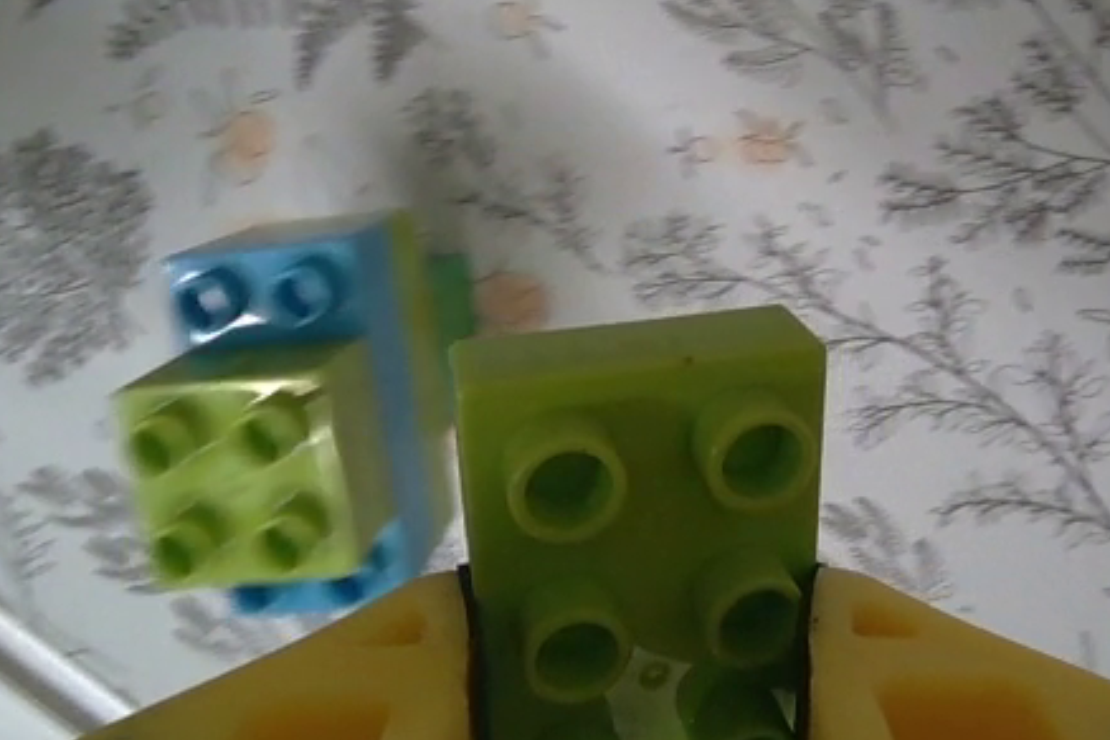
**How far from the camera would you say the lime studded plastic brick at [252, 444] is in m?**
0.142 metres

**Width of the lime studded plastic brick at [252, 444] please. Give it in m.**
0.036 metres

